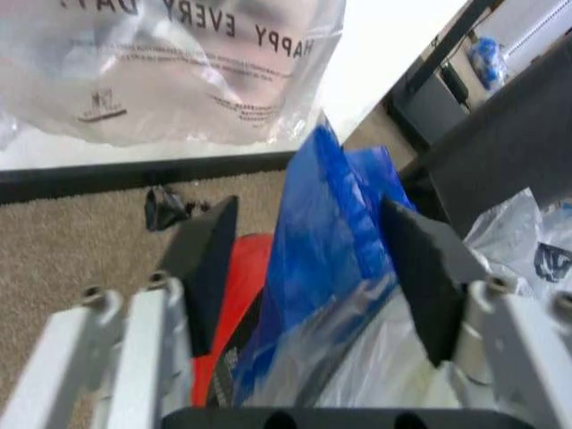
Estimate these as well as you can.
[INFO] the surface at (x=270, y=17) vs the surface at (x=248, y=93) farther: The surface at (x=248, y=93)
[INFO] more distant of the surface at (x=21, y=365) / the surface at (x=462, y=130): The surface at (x=462, y=130)
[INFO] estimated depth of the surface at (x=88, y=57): 21.0 cm
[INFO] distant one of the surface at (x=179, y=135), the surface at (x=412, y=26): The surface at (x=412, y=26)
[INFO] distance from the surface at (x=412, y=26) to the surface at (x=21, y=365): 65.7 cm
